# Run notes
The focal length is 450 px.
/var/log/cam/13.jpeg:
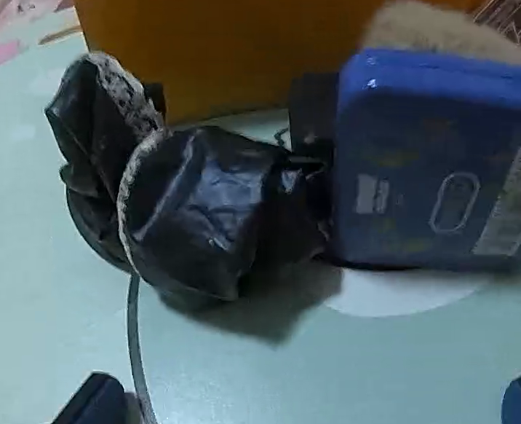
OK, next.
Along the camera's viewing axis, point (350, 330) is 12.7 cm out.
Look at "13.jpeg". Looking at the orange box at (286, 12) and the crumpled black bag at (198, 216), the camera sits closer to the crumpled black bag.
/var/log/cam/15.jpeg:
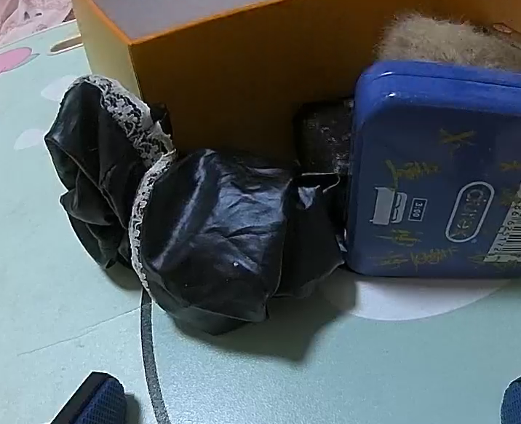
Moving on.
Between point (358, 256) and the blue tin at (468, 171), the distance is 4.5 cm.
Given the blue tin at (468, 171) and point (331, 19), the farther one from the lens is point (331, 19).
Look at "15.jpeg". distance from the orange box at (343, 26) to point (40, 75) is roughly 24.1 cm
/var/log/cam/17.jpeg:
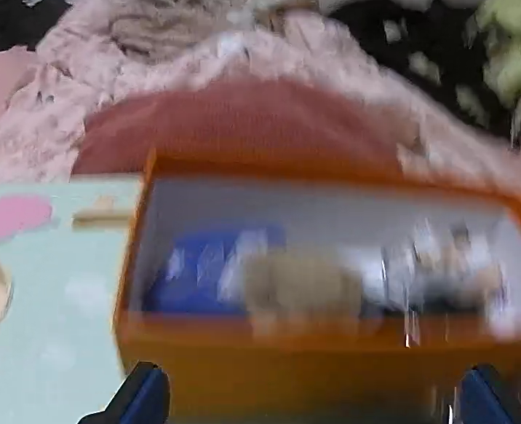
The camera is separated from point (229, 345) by 15.4 cm.
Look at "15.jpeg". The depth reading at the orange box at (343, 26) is 14.5 cm.
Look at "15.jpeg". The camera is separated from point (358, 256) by 13.7 cm.
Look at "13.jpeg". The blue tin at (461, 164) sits 10.0 cm from the camera.
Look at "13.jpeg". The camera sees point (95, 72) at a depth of 11.5 cm.
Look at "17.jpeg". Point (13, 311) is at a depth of 23.3 cm.
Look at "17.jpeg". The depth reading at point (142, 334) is 15.0 cm.
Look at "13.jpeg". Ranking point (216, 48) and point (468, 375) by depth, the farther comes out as point (216, 48).
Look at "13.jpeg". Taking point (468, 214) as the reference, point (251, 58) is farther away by 5.3 cm.
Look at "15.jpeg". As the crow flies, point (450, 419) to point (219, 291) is 7.4 cm.
